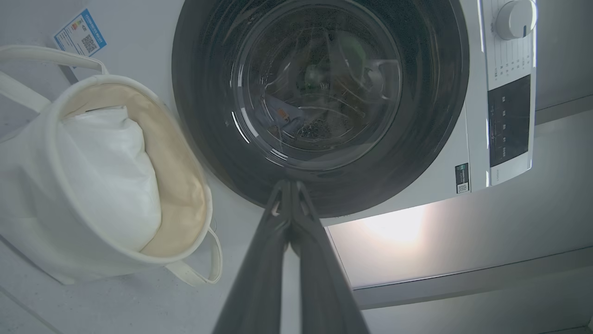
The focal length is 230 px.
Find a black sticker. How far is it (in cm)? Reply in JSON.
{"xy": [461, 178], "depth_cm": 44.2}
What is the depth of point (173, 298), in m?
0.568
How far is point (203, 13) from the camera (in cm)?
34.2
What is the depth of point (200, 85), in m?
0.392
